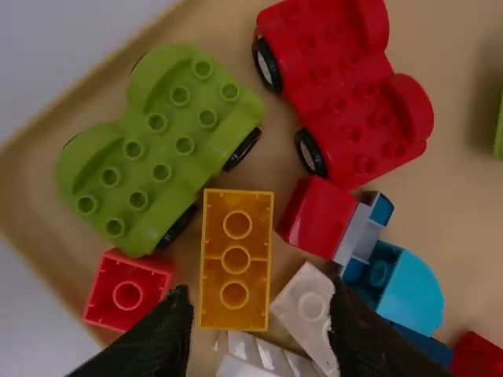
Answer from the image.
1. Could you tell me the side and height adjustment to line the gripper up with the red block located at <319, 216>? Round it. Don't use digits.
Right: three centimetres; up: zero centimetres
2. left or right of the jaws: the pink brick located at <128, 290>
Left
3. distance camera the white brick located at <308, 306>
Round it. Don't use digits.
Fifteen centimetres
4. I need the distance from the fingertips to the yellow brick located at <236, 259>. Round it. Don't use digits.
Five centimetres
